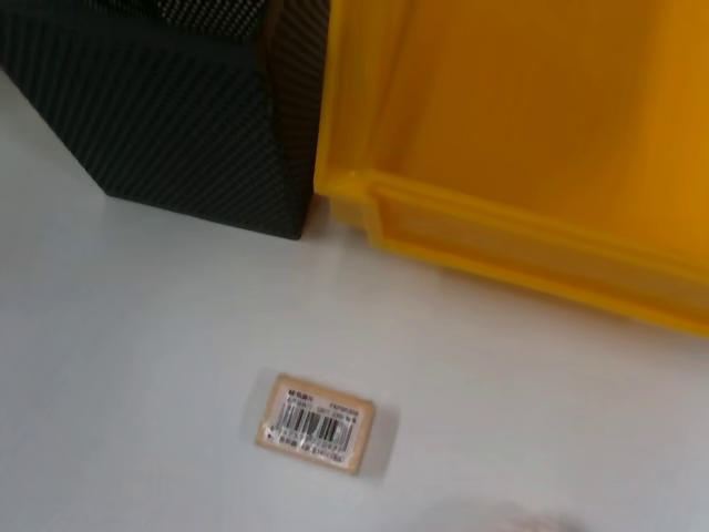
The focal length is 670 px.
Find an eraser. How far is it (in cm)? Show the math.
Position in the image: (316, 423)
Opposite edges: (265, 408), (367, 438)
Size in pixels = √((367 − 265)² + (438 − 408)²) = 106 px
Actual size ≈ 3.2 cm
Depth = focal length × actual size / size in pixels = 670 × 3.2 / 106 = 20.2 cm
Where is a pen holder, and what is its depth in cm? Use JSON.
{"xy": [167, 101], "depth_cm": 16.3}
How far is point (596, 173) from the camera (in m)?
0.24
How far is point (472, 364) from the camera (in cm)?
22.1
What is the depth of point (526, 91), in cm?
25.3
